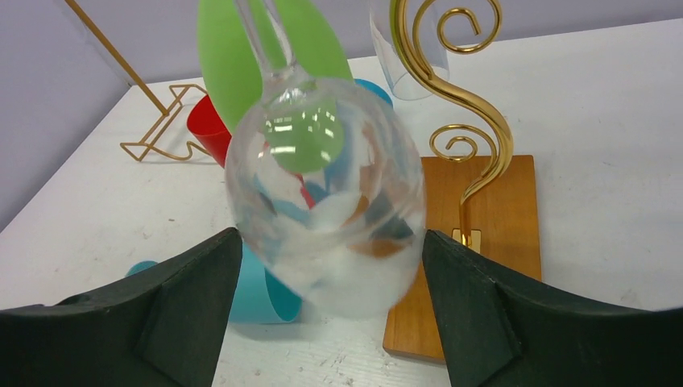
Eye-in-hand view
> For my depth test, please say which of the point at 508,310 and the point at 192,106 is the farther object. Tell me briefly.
The point at 192,106.
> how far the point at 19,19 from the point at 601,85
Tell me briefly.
I get 38.3 in.
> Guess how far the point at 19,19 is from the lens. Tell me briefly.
Estimated at 25.9 in.
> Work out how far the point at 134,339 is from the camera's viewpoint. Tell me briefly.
2.8 in, roughly.
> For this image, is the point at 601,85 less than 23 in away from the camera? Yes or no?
yes
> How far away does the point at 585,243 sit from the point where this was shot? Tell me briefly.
Somewhere near 12.1 in.
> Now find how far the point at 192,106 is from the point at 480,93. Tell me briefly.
~21.1 in
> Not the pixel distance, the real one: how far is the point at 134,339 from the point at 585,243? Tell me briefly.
approx 13.9 in
